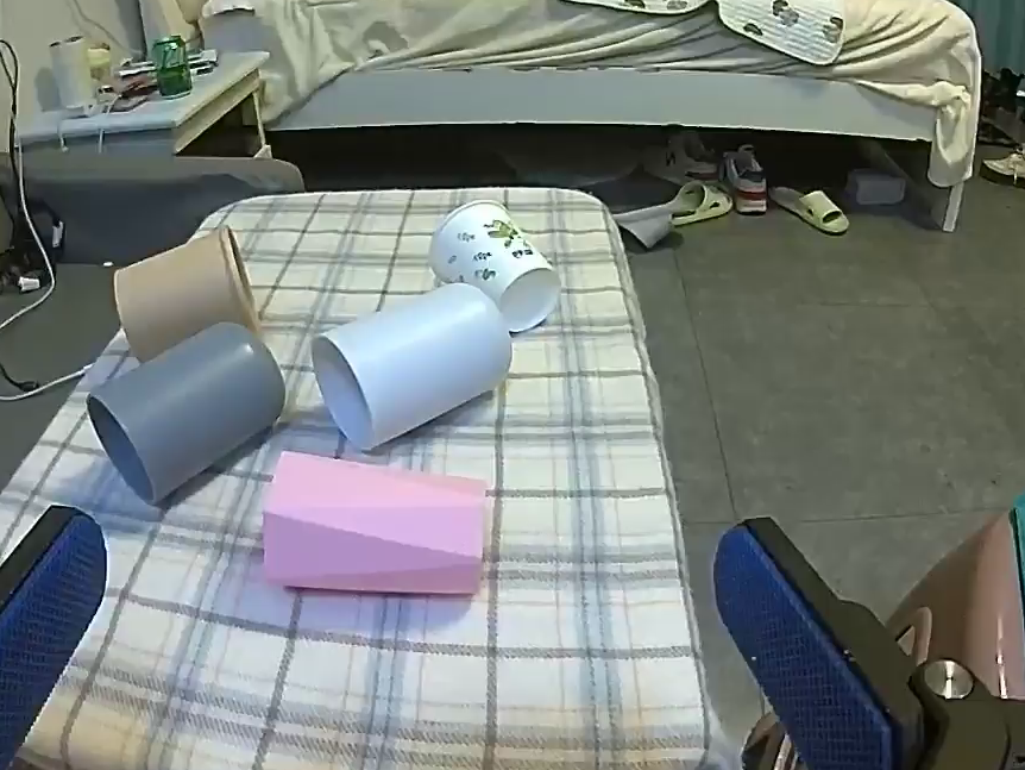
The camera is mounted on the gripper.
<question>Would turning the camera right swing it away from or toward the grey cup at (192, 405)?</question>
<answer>away from</answer>
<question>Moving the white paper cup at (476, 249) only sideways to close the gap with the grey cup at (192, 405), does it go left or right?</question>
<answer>left</answer>
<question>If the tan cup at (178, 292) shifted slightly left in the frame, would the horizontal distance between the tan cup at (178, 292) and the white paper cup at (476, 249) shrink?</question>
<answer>no</answer>
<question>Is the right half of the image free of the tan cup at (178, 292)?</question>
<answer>yes</answer>
